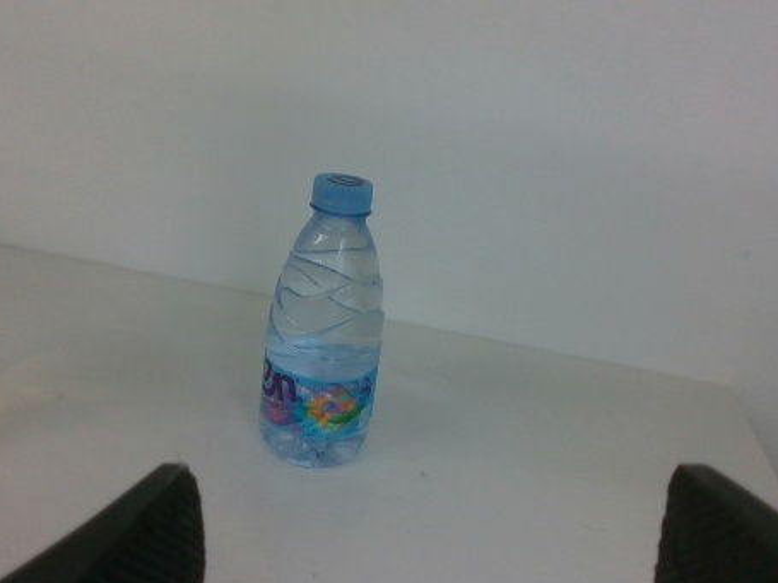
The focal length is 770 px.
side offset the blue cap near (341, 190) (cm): 3.7 left
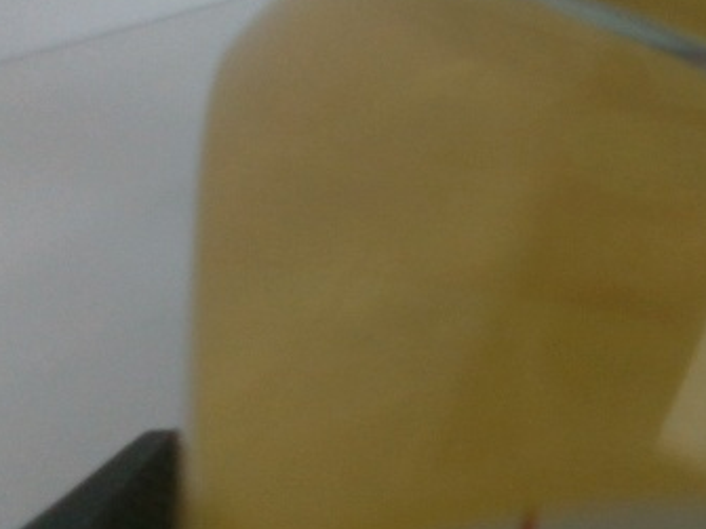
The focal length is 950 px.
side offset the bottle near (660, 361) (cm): 4.6 right
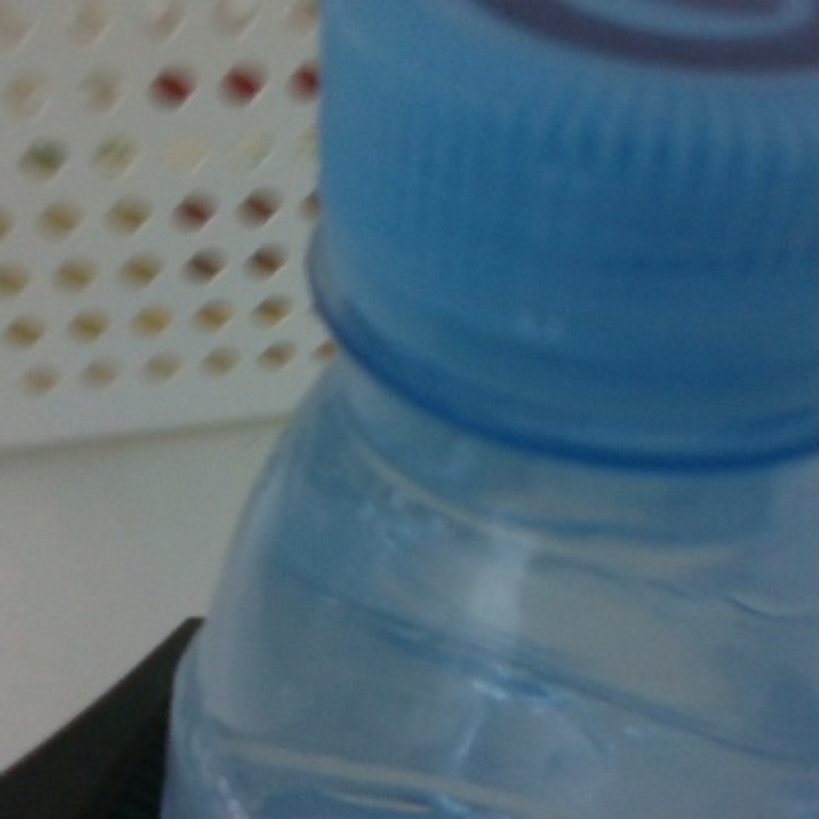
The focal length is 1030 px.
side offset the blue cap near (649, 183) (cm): 6.7 right
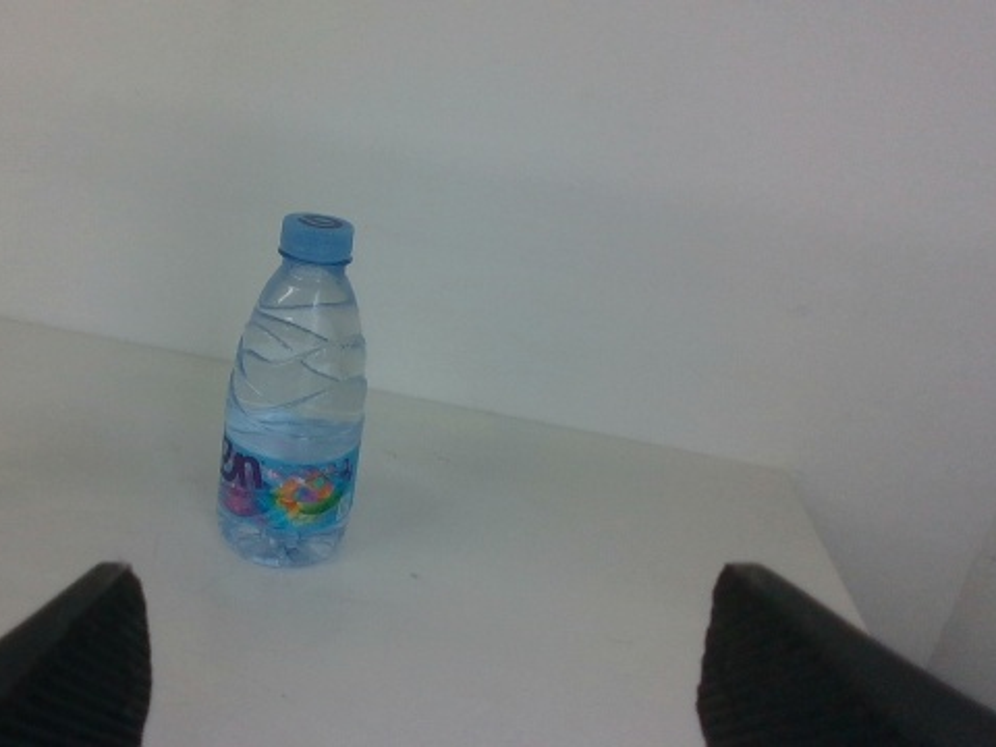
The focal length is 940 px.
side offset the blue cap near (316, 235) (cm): 3.7 left
